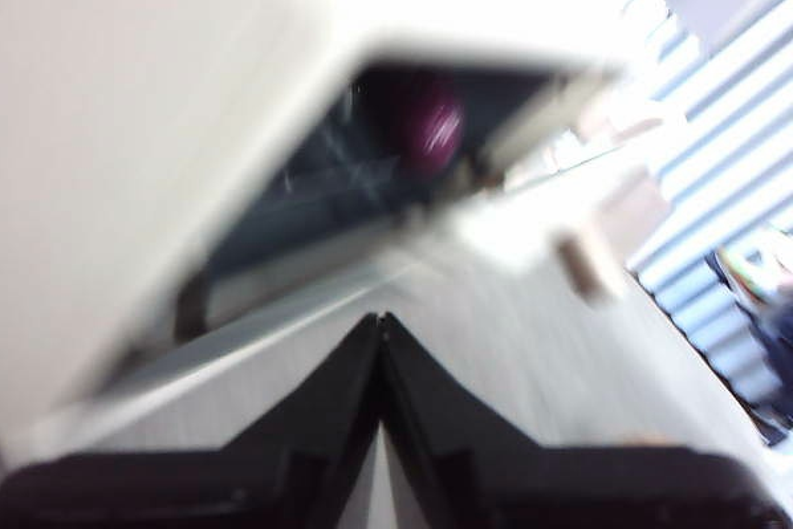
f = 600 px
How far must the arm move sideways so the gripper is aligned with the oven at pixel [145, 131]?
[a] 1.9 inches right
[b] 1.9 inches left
b
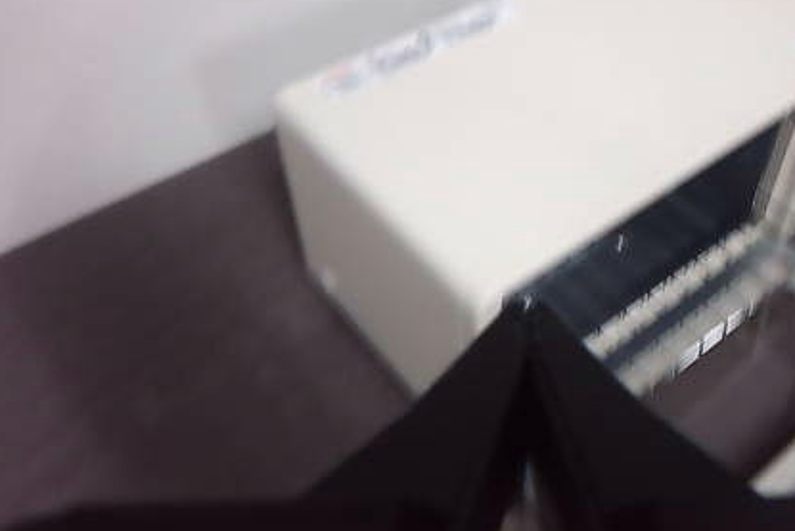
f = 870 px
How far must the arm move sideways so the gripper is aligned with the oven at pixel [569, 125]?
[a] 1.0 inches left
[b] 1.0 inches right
b
